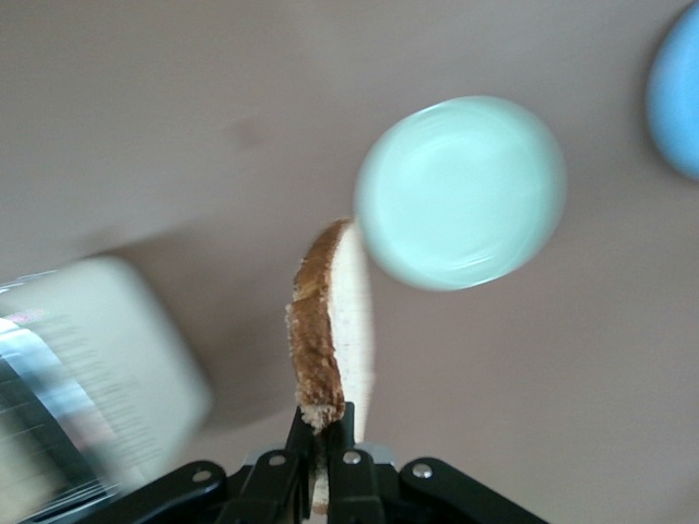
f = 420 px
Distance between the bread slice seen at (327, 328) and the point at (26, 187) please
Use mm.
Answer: 520 mm
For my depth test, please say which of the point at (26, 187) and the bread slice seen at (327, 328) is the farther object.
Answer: The point at (26, 187)
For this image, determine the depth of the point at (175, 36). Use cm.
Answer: 43.9 cm
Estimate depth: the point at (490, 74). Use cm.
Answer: 43.5 cm
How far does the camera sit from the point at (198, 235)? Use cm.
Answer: 49.7 cm
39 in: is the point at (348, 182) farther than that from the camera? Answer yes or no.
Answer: No
